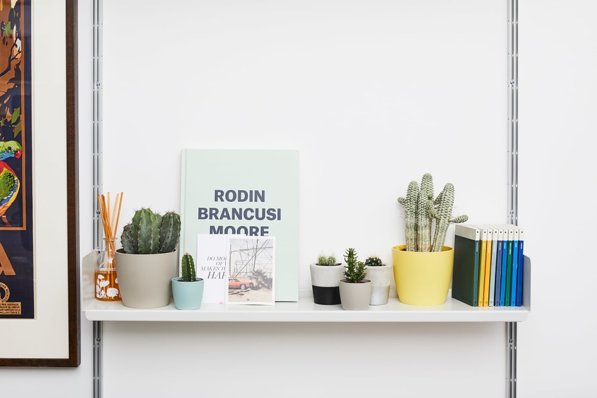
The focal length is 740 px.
In this image, the depth of the spot at [224, 220] is roughly 5.5 ft.
The distance from the camera to the mint green hardcover book seen at [243, 204] is 5.5 ft.
The white concrete pot seen at [379, 283] has a depth from the camera of 5.2 ft.
The spot at [375, 193] is at a depth of 5.6 ft.
The camera is separated from the white booklet seen at [251, 270] by 5.3 ft.
Looking through the camera, the yellow plant pot seen at [422, 275] is about 5.2 ft away.
The distance of the yellow plant pot seen at [422, 275] from the mint green hardcover book seen at [243, 204] is about 1.4 ft.
The direct distance between the white concrete pot seen at [379, 283] and the spot at [203, 181] works out to 1.5 ft.
